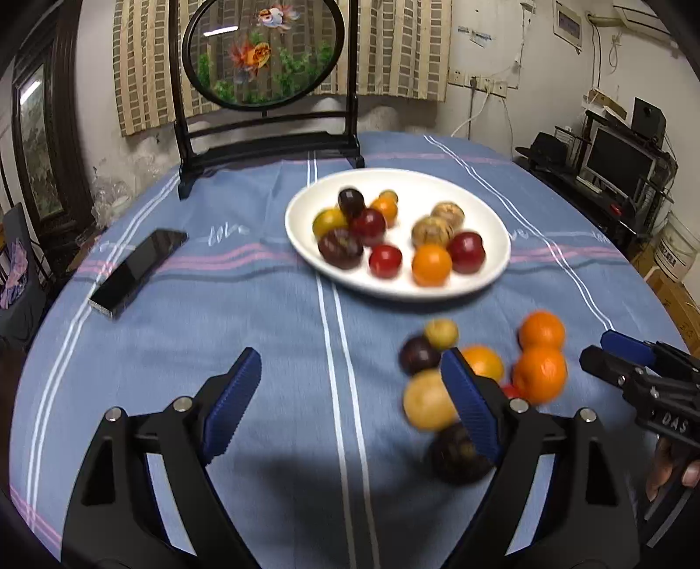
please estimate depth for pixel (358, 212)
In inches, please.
10.5 in

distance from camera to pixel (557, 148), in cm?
87.8 cm

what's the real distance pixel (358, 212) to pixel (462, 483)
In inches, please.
9.8 in

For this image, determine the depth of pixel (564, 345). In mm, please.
191 mm

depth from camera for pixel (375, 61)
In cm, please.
81.0 cm

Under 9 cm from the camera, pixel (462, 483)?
nope

